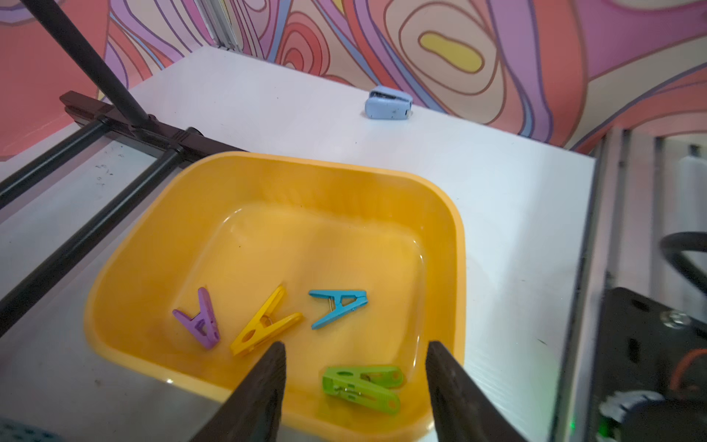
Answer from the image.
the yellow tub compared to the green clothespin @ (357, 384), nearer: The green clothespin.
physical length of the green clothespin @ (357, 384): 1.7in.
